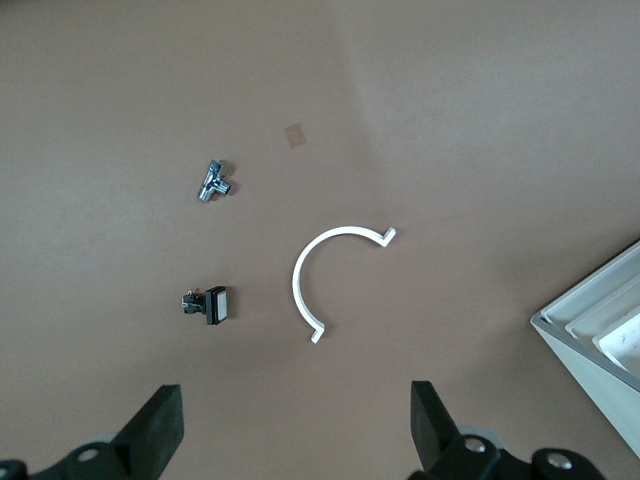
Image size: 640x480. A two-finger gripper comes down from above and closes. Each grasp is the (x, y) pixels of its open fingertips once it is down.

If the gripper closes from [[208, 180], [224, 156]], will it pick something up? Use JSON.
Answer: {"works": false, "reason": "finger_hits_object"}

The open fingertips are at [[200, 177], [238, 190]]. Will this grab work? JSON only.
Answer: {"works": true}

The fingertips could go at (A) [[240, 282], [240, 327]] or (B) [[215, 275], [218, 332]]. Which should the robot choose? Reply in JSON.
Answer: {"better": "B", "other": "misses"}

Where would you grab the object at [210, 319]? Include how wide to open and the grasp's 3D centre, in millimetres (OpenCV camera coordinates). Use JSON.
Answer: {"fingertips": [[202, 320], [213, 277]], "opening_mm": 67, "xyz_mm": [-169, 80, 566]}

